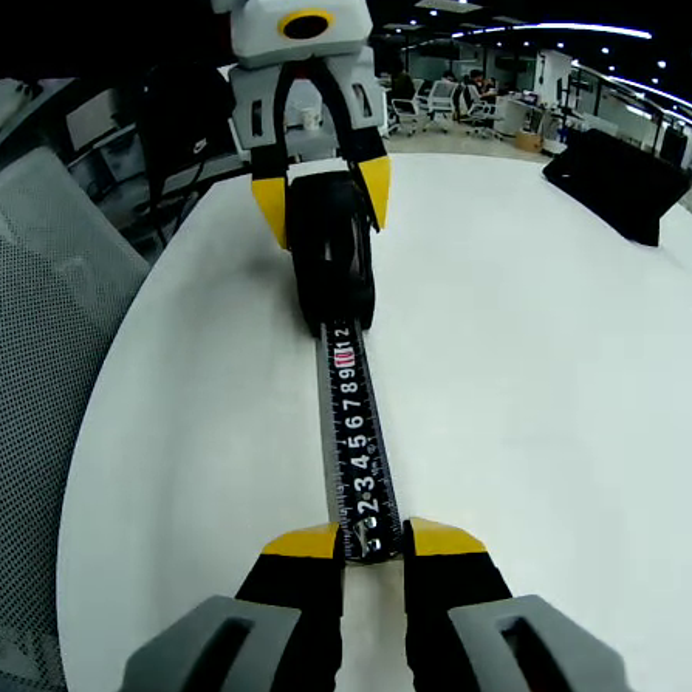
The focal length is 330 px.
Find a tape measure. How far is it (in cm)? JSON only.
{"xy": [370, 522], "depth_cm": 11.8}
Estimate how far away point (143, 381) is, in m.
0.186
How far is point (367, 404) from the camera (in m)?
0.153
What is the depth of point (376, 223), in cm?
19.1
